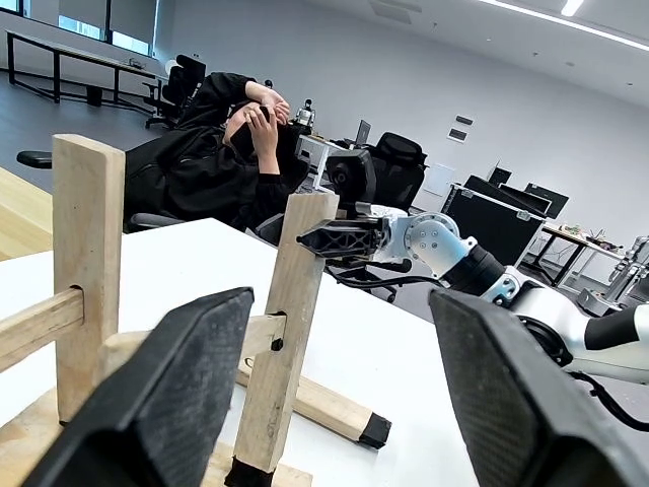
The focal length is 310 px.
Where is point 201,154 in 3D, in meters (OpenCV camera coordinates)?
(-0.407, -0.344, 0.945)

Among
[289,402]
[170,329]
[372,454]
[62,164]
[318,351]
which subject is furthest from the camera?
[318,351]

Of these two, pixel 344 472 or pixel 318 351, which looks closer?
pixel 344 472

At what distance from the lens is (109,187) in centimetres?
18.4

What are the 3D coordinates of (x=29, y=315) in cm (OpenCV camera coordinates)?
(-17.2, 2.7, 17.3)

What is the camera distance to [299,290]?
227 millimetres

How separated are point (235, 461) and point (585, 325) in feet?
1.133

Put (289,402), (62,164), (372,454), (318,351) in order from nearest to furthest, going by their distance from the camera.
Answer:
(62,164) → (289,402) → (372,454) → (318,351)

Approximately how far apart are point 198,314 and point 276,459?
9.23 inches

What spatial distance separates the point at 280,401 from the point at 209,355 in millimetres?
186

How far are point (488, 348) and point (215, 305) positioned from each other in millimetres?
62

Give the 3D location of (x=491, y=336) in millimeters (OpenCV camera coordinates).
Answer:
(33, 15, 65)

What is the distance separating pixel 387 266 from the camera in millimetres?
343

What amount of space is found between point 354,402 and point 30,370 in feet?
1.096

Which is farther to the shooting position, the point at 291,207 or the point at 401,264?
the point at 401,264

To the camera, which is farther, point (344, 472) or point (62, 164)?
point (344, 472)

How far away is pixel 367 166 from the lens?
26.7cm

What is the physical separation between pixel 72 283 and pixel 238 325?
0.619 feet

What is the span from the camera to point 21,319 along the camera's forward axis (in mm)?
168

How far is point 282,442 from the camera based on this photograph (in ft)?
0.827

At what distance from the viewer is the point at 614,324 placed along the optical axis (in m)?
0.286

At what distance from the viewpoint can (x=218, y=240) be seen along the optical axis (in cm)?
66.5

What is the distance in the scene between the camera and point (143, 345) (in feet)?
0.199
